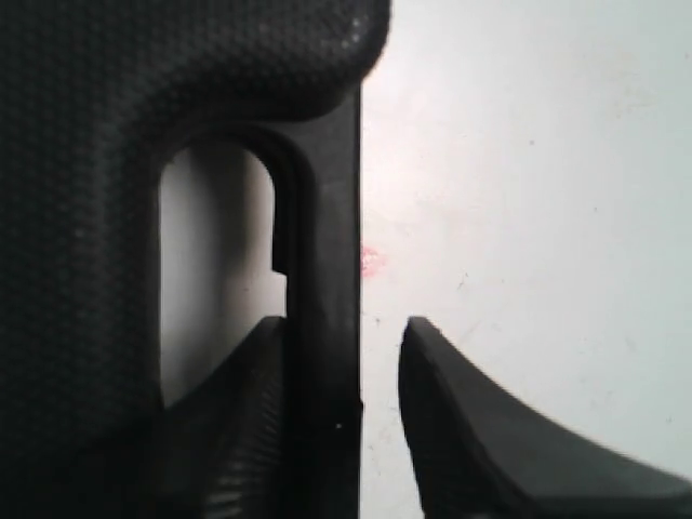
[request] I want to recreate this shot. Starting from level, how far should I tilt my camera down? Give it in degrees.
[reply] 66°
